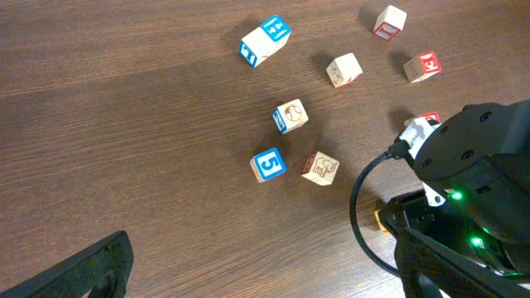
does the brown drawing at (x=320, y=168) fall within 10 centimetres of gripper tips nope
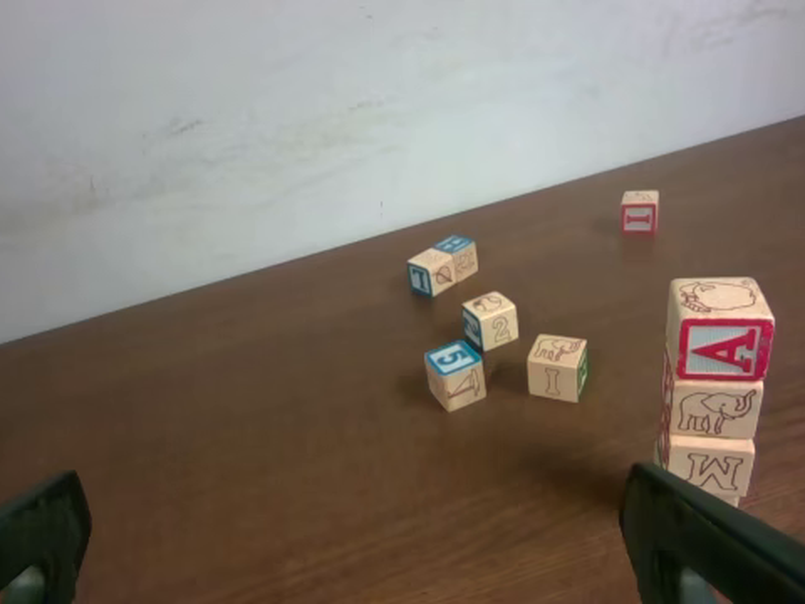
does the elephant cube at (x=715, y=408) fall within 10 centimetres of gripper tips nope
